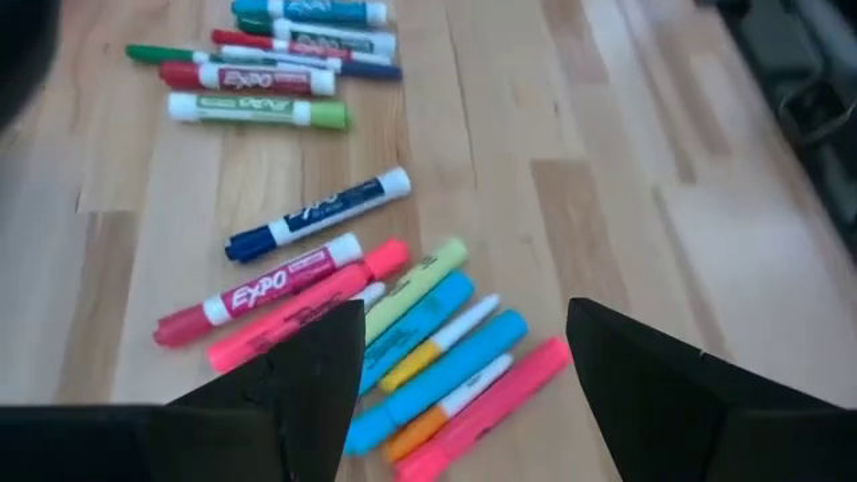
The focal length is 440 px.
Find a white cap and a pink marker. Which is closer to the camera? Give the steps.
White cap: at (394, 180), depth ≈ 28.3 cm
Pink marker: at (189, 323), depth ≈ 23.4 cm
Depths: 23.4 < 28.3
Closer to the camera: pink marker
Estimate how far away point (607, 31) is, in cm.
39.4
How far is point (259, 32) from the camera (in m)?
0.338
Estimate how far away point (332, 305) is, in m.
0.251
